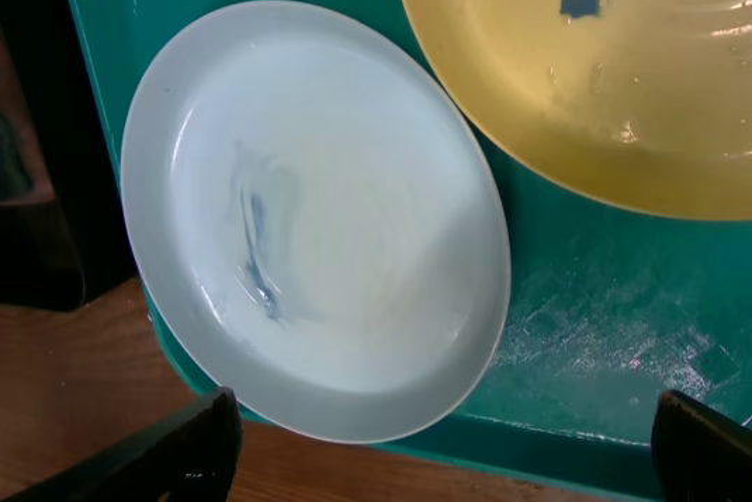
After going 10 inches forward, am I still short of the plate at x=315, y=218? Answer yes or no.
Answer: No.
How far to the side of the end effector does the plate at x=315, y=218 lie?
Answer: Close to 2.3 inches to the left.
